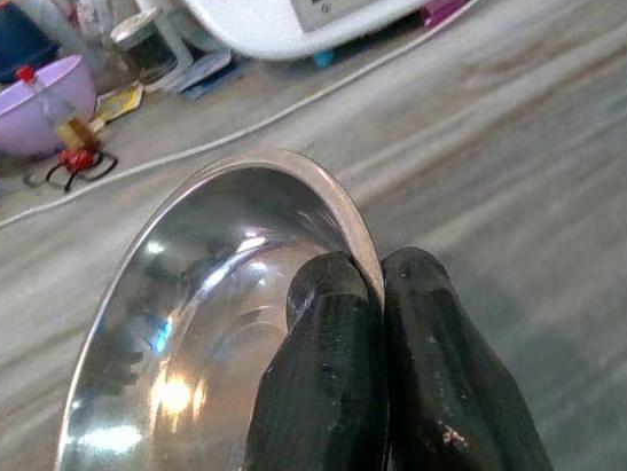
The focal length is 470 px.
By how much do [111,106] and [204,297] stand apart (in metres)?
0.368

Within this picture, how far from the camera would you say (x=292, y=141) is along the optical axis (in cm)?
26.2

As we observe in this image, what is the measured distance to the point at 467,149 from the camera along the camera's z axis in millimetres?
189

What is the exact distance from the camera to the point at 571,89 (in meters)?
0.188

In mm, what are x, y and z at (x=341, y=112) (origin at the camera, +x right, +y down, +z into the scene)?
(15, -69, 263)

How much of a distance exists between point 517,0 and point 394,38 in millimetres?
75

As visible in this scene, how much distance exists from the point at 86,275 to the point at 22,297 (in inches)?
1.87

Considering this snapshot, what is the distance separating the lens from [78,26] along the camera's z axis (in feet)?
1.701

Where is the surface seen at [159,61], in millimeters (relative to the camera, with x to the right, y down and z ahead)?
(-159, -181, 490)

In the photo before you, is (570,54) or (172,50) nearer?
(570,54)

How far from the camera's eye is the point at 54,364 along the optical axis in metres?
0.191

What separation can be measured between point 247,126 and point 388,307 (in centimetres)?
24.3

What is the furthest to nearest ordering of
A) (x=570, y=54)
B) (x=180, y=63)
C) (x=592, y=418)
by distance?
(x=180, y=63) → (x=570, y=54) → (x=592, y=418)

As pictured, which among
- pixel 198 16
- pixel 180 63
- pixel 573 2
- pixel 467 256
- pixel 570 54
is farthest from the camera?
pixel 180 63

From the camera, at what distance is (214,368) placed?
0.169 metres

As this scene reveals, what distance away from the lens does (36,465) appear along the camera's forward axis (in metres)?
0.157

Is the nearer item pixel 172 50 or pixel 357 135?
pixel 357 135

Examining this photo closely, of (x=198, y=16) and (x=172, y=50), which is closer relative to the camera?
(x=198, y=16)

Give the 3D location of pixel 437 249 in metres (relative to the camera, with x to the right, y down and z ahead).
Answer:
(0.042, 0.005, 0.155)

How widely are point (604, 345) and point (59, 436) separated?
17.5 centimetres

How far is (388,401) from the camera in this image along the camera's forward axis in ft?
0.219

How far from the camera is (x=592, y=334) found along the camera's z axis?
4.47 inches

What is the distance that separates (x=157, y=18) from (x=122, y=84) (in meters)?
0.079
